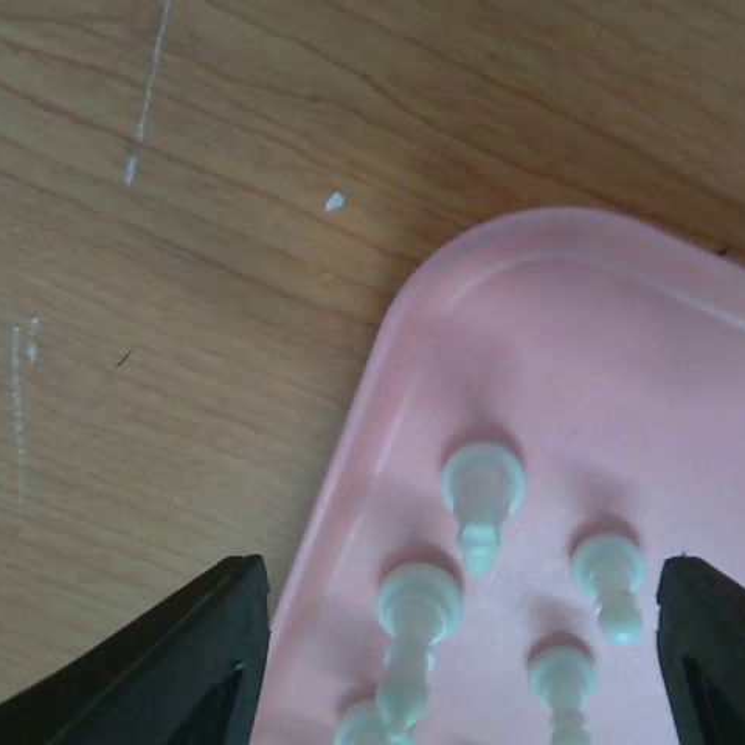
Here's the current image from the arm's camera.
(1) Is the white pawn @ (x=609, y=562) within 0.019 meters of the gripper's line of approach? Write 1 for yes and 0 for no.
Solution: 0
(2) With depth held fixed, what translation aligns the gripper with the pink tray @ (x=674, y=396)?
Solution: 0.042 meters to the right, then 0.016 meters up
(3) Project the fingertip-to-pink tray vector onto the approach axis: how long is it?
Solution: 0.037 meters
(4) What's the approach distance from the fingertips to the white pawn @ (x=609, y=562)?
Solution: 0.030 meters
